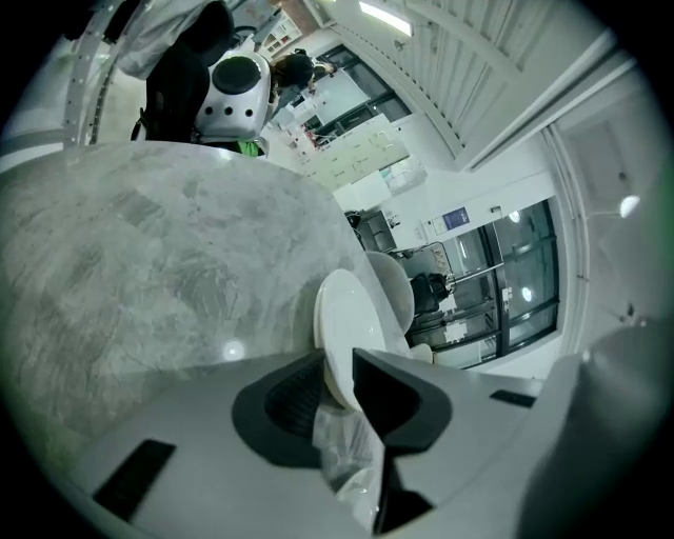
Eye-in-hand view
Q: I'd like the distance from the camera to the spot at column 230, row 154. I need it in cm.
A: 10.1 centimeters
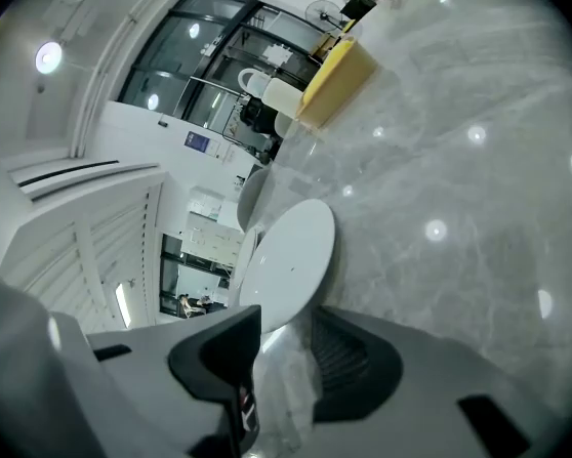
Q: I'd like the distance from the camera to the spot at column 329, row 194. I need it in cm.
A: 14.9 centimeters
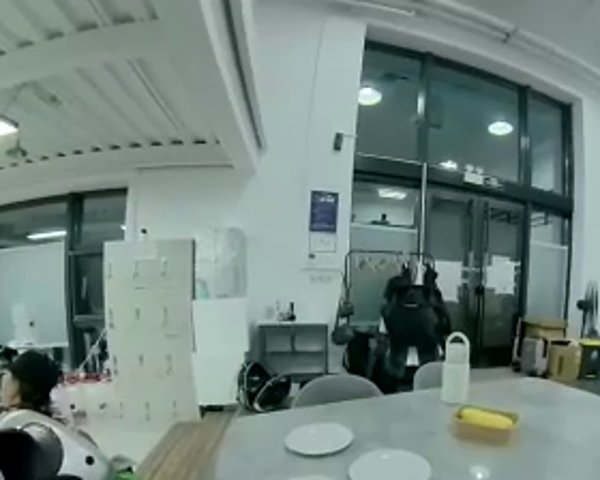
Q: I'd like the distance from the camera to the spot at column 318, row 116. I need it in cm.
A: 391.8 centimeters
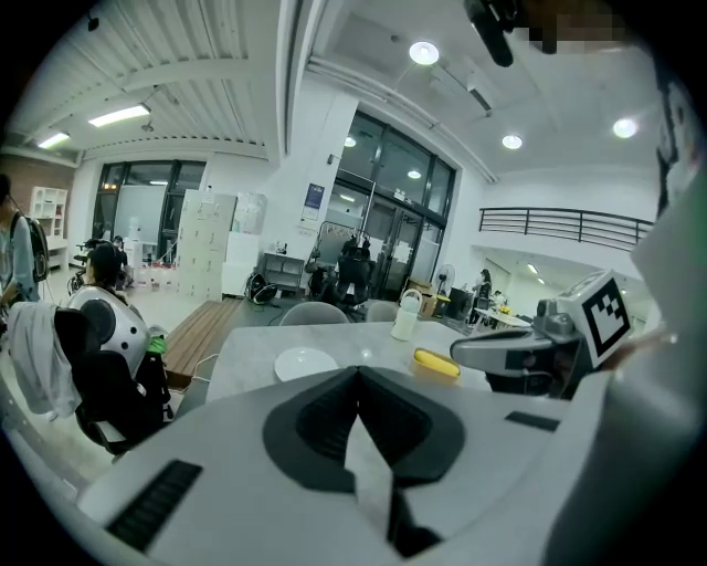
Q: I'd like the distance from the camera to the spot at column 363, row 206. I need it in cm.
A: 349.6 centimeters
